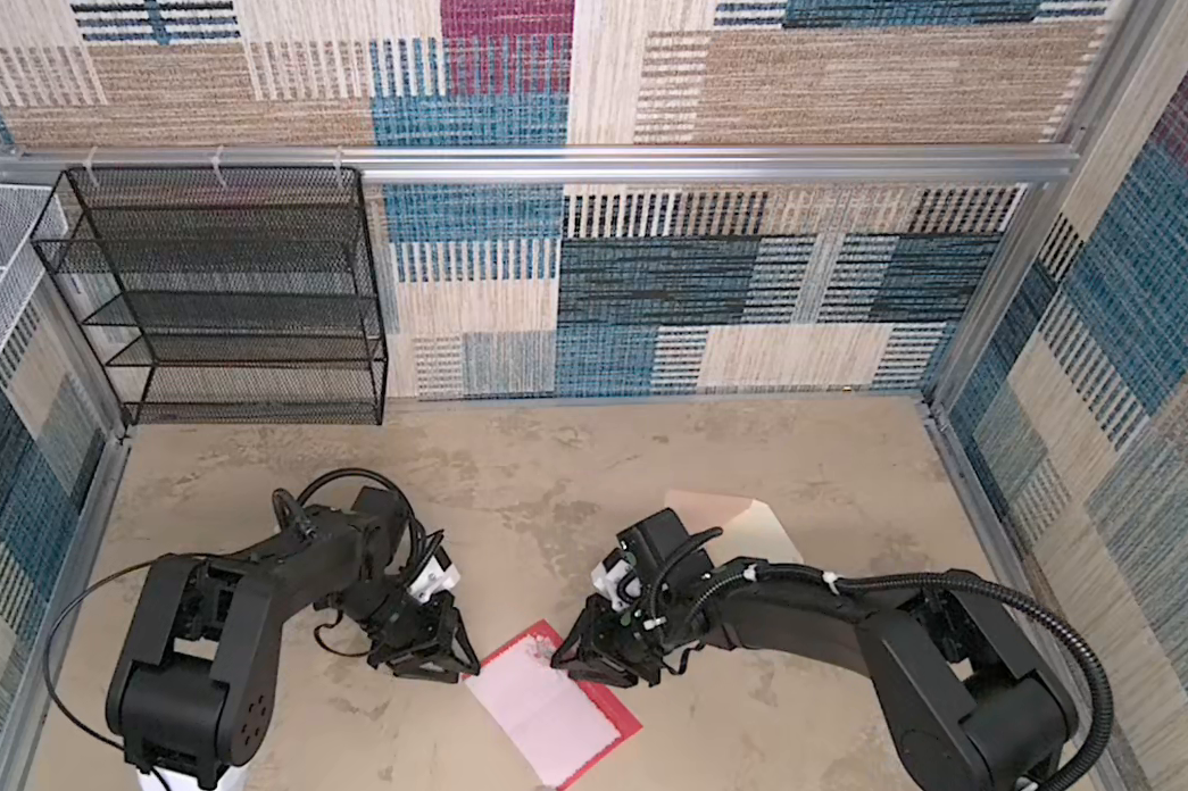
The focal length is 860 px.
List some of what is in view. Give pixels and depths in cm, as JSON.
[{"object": "black wire mesh shelf", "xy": [209, 296], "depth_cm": 111.7}]
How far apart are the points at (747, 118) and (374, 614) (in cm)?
67.0
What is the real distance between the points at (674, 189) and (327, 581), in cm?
63.1
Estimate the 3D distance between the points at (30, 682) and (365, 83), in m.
0.78
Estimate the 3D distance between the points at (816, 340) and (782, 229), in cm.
20.0
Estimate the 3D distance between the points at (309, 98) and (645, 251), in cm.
43.6
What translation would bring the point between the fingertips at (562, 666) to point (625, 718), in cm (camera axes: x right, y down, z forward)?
6.8, 5.3, -1.8
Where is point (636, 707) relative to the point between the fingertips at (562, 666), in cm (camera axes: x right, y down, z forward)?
7.7, 3.9, -2.5
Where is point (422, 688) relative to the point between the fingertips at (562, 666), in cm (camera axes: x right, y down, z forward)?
-15.4, 2.5, 0.5
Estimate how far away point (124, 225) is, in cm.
103.5
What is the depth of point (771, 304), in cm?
115.0
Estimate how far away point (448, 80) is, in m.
0.90
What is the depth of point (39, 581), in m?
1.07
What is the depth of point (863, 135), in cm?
96.3
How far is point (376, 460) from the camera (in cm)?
116.9
